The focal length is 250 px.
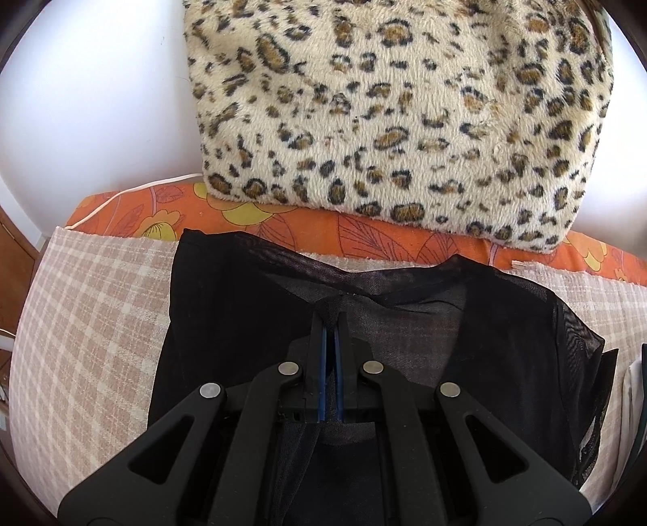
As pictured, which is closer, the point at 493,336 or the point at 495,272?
the point at 493,336

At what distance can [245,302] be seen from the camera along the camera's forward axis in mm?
152

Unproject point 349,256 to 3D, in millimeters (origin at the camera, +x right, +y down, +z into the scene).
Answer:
(17, 1, 183)

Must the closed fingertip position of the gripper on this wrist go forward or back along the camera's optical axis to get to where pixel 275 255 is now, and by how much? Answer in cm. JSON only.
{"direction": "forward", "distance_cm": 3.8}

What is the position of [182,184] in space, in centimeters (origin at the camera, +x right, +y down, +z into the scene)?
(-16.4, -8.2, 24.6)

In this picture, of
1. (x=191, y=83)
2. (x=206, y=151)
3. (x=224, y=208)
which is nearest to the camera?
(x=191, y=83)

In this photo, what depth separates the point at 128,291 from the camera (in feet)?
0.55

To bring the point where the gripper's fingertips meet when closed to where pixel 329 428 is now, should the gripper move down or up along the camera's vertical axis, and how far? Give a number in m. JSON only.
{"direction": "down", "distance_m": 0.057}

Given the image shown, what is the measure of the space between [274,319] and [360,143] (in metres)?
0.13

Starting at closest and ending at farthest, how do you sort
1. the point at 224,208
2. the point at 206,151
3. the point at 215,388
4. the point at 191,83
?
the point at 215,388 → the point at 191,83 → the point at 206,151 → the point at 224,208

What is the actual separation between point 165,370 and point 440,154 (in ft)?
0.78

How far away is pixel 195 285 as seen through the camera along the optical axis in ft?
0.51

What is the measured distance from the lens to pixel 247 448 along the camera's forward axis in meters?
0.04

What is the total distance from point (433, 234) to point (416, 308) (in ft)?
0.24

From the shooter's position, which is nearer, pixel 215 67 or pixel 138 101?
pixel 215 67

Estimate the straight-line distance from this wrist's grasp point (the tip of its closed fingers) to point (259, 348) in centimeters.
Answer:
4.3

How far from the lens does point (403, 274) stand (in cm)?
15.8

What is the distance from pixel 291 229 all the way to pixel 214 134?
0.10 meters

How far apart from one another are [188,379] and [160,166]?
31.8 cm

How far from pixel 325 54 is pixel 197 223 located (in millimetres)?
178

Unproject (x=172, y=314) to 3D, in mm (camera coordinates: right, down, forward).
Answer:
(-104, 40, 143)

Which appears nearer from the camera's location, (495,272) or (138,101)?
(495,272)

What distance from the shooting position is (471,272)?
6.20 inches

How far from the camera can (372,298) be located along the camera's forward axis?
15.2 centimetres

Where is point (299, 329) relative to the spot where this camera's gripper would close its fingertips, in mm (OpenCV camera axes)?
(-16, 6, 10)

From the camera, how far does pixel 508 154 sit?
0.13 metres

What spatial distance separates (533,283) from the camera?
146 millimetres
